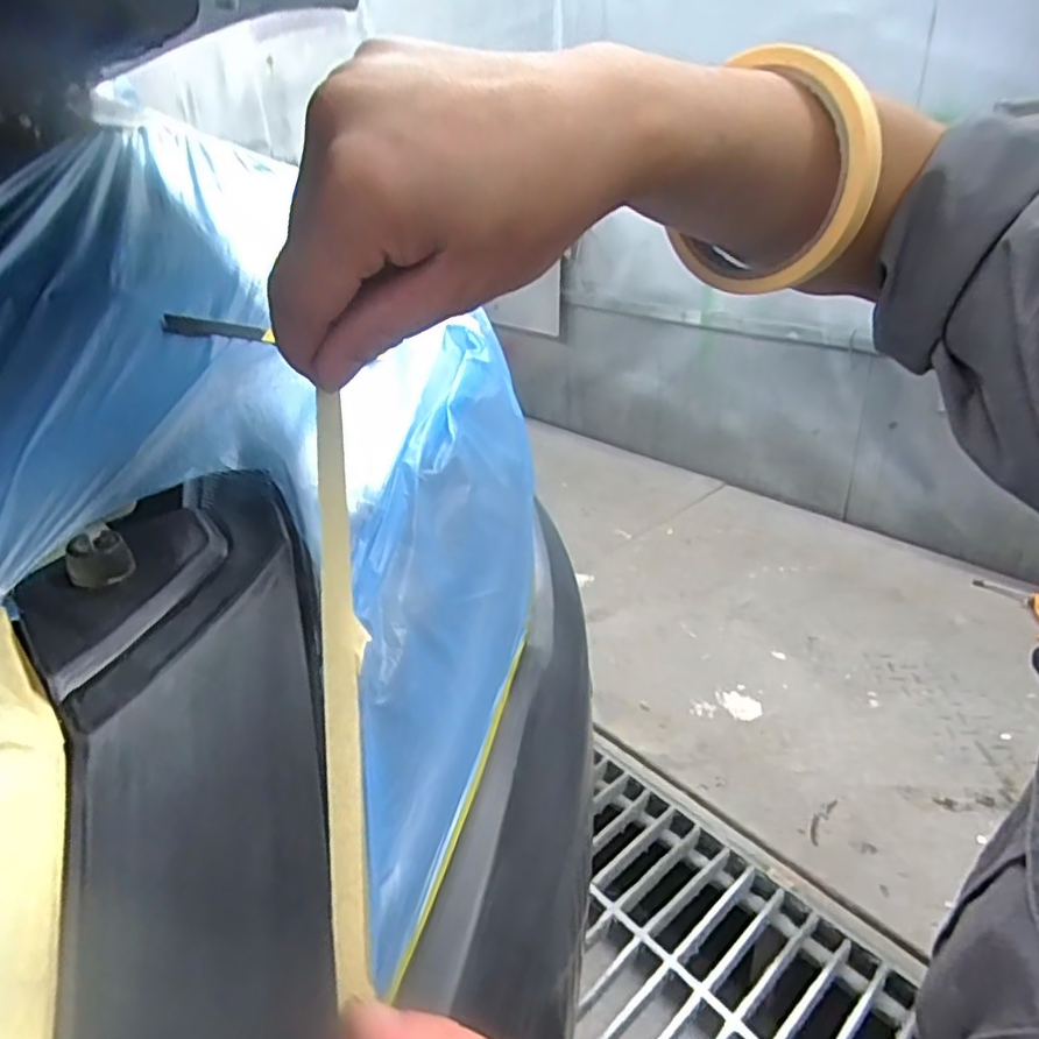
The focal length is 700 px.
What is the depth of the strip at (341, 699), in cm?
23.2
